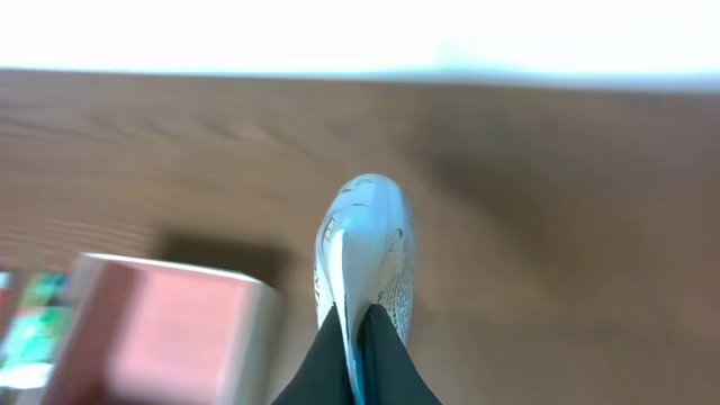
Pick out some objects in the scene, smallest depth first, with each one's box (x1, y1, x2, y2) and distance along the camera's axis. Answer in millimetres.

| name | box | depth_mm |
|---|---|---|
| green packet | [0, 274, 72, 389] | 433 |
| pink box | [40, 254, 279, 405] | 452 |

